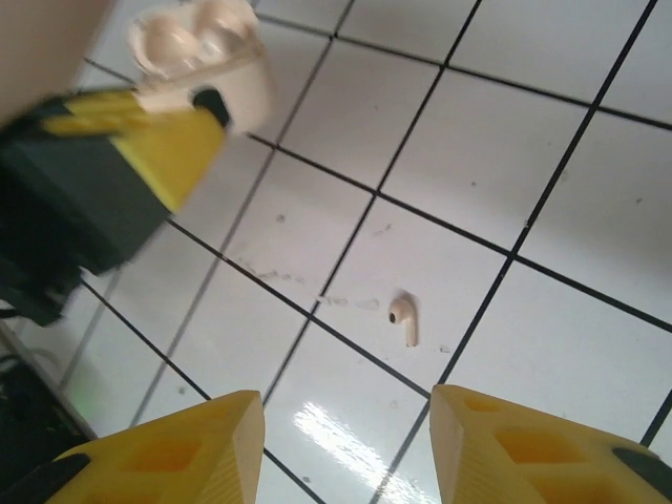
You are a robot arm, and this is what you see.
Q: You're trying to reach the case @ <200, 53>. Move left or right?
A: Pretty sure it's left.
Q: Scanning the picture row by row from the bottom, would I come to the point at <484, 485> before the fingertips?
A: Yes.
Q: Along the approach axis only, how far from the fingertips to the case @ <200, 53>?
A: About 0.112 m, forward only.
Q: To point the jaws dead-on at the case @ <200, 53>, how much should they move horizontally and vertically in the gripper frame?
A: The gripper should go 0.056 m left and 0.072 m up.
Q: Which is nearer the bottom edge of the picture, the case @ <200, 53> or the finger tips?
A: The finger tips are closer to the bottom edge than the case @ <200, 53>.
